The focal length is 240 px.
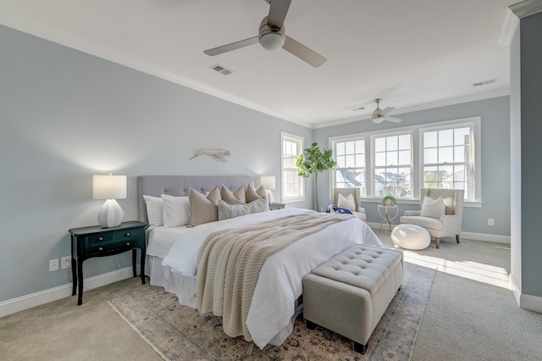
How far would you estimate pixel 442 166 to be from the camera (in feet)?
16.6

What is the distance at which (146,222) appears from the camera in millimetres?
3178

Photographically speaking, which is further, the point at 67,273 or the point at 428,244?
the point at 428,244

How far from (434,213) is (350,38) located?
3.59m

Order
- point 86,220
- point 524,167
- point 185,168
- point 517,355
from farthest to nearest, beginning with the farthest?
point 185,168, point 86,220, point 524,167, point 517,355

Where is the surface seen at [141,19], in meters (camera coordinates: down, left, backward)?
(-1.58, 1.27, -2.33)

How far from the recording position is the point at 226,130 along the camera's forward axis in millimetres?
4426

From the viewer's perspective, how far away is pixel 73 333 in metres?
1.98

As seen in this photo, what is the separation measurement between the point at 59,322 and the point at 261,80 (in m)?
3.73

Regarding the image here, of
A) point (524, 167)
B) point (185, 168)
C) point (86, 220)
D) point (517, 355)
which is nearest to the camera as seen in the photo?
point (517, 355)

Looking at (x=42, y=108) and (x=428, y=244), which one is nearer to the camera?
(x=42, y=108)

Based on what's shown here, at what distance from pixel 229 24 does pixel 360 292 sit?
2.73 metres

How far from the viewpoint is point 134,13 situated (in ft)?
7.34

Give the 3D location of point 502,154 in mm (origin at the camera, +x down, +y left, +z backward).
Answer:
(-478, -4282, -4379)

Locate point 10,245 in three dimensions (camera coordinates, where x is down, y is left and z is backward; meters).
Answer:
(0.62, 2.50, -2.28)

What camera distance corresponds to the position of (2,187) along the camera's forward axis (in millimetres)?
2232

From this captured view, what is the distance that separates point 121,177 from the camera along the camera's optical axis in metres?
2.66

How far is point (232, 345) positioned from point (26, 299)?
219 centimetres

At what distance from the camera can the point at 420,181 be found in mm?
5277

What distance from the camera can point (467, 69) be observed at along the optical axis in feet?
11.5

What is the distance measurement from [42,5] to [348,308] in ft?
12.0

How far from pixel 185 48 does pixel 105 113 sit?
1241mm

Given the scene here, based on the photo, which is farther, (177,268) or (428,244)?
(428,244)
